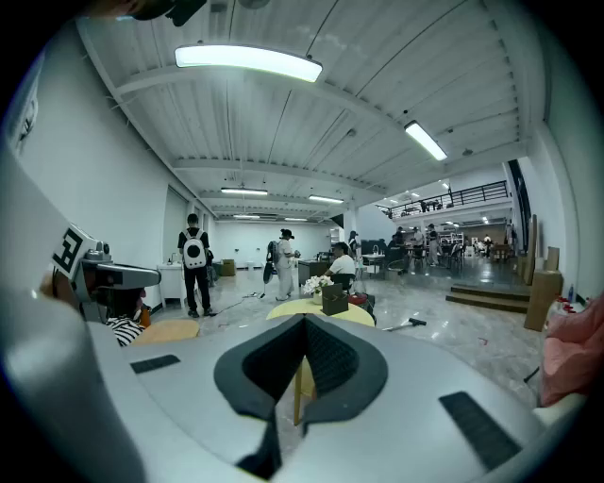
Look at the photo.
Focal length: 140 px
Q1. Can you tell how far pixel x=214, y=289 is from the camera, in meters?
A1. 3.43 metres

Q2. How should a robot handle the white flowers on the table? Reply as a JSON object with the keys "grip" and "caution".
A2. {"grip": "hold the base below the blooms, gently but steadily", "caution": "avoid squeezing the petals and keep it upright"}

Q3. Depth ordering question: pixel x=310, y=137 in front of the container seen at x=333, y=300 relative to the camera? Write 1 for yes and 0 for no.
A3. 0

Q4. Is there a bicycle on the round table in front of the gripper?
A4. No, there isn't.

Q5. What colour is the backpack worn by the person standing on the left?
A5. The backpack is mostly white.

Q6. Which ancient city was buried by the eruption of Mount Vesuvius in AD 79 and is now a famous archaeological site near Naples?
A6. The city was Pompeii.

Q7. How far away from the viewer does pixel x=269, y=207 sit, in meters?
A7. 5.20 metres

